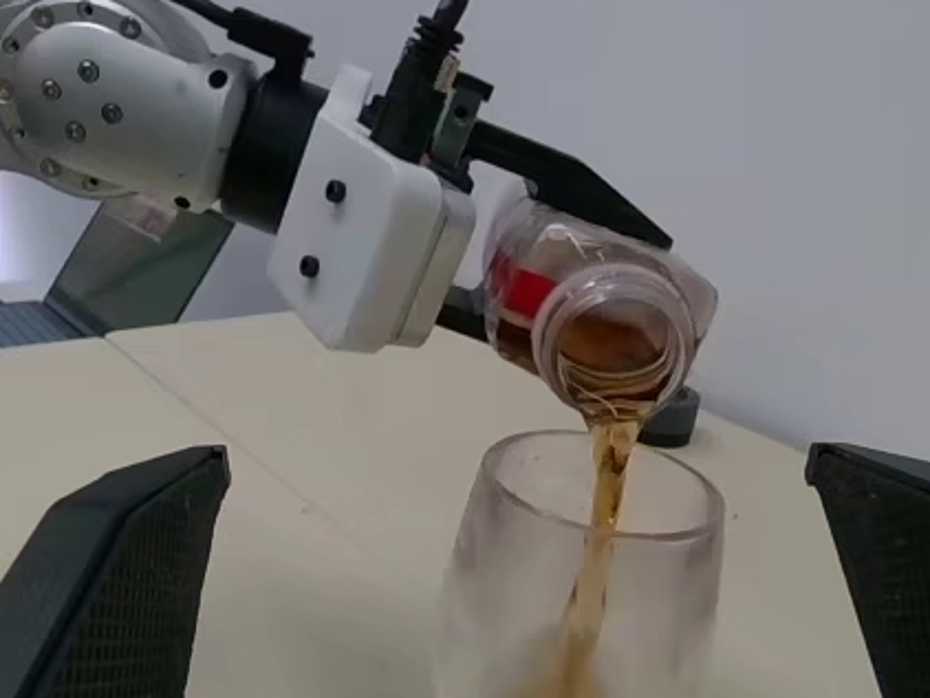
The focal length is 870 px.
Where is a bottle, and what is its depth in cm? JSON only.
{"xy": [602, 313], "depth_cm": 19.7}
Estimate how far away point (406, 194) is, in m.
0.189
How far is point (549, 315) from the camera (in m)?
0.203
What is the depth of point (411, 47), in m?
0.196
